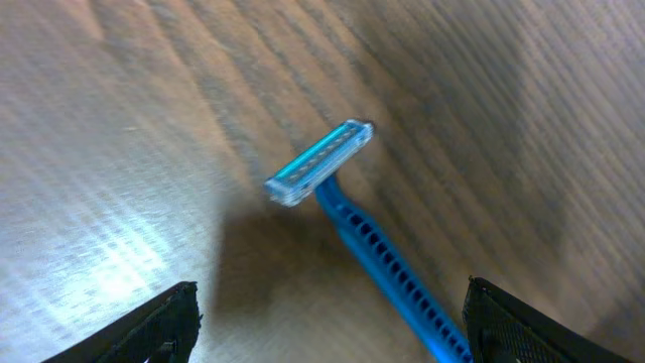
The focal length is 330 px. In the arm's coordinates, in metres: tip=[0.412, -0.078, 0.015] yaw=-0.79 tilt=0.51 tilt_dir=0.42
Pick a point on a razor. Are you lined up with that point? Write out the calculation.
Razor: pixel (347, 218)
Where the gripper would land: (309, 275)
Offset right in the image ≈ 0.013 m
Offset up in the image ≈ 0.021 m
Image right, in the arm's axes = (cos(yaw), sin(yaw)) = (cos(-0.79), sin(-0.79)) = (0.704, -0.710)
Image up, in the arm's axes = (-sin(yaw), cos(yaw)) = (0.710, 0.704)
Move = offset right × image right + offset up × image up = 0.013 × (0.704, -0.710) + 0.021 × (0.710, 0.704) = (0.024, 0.006) m
Target = tip + move = (0.412, -0.078) + (0.024, 0.006) = (0.436, -0.072) m
Length of the move = √(0.024² + 0.006²) = 0.025 m
Lined up (within 0.02 m)? 0.025 ≥ 0.02, so no
